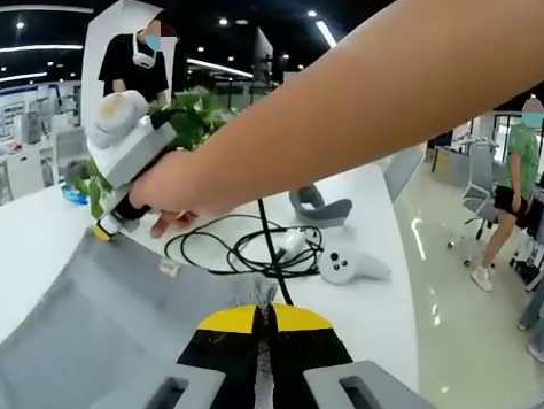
Query: How far does the camera sit from the point at (368, 192)? Give it in centimeters. Answer in JSON.
Result: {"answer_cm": 90}
Query: Which one is farther, camera-wise: the point at (475, 231) or the point at (450, 275)? Answer in JSON.
Result: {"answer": "point at (475, 231)"}
Query: Measured from the camera, is the point at (463, 143) farther than the point at (320, 309)? Answer in JSON.
Result: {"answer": true}
Query: Distance from camera: which is greater, the point at (100, 117) or the point at (468, 292)? Answer in JSON.
Result: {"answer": "point at (468, 292)"}
Query: What's the spatial distance between the point at (368, 192) and the point at (463, 143)? Give it in centimeters. Answer in JSON.
Result: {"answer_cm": 618}
Query: what is distance between the point at (468, 292) and the point at (475, 231)
Give it in centimeters. Answer in JSON.
Result: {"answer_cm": 132}
